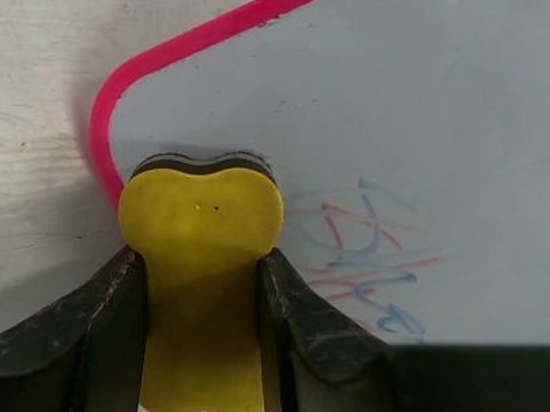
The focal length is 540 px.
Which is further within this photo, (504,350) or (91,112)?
(91,112)

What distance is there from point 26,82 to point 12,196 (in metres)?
0.032

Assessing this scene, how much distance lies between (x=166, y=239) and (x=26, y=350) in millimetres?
54

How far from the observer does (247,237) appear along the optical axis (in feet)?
0.425

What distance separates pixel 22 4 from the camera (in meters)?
0.140

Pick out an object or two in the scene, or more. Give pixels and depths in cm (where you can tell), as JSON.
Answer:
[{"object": "yellow peanut-shaped eraser", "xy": [203, 223], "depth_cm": 12.7}, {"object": "whiteboard", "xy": [452, 98]}]

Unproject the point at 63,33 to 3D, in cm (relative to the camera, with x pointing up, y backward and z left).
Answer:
(5.0, -14.8, 6.1)

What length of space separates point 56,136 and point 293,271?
3.04 inches

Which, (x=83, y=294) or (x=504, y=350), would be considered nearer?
(x=504, y=350)

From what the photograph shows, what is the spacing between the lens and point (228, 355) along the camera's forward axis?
0.139 meters

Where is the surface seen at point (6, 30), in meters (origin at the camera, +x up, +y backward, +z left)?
(0.048, -0.137, 0.073)

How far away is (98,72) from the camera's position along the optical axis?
15.5 centimetres

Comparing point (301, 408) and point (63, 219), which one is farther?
point (63, 219)

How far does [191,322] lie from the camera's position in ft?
0.443

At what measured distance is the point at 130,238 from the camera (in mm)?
126

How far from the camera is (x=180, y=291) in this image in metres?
0.132

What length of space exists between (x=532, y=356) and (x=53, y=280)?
0.134 meters

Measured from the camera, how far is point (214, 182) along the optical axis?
0.125 meters
